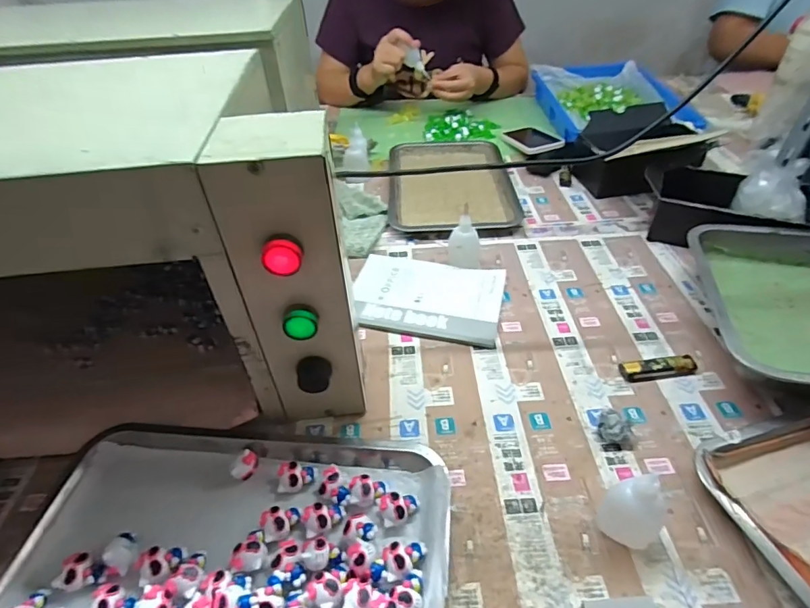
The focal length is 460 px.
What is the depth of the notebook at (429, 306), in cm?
60.9
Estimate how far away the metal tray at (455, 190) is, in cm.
83.2
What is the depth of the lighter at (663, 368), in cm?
50.6
